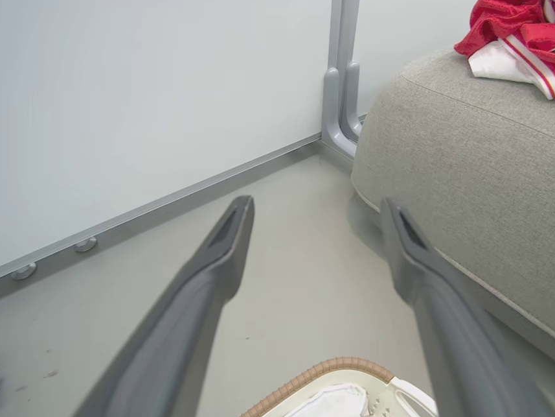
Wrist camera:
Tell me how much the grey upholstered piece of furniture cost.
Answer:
The photo can't show what it cost, so I can't tell.
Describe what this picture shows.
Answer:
Two dark grey gripper fingers reach over a plain grey floor, with a woven-rimmed basket at the bottom, white panels with metal supports behind, and red and white fabric on a grey upholstered seat at the right.
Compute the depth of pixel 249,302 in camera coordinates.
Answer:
54.4 centimetres
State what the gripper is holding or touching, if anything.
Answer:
Nothing; its jaws are open and empty.
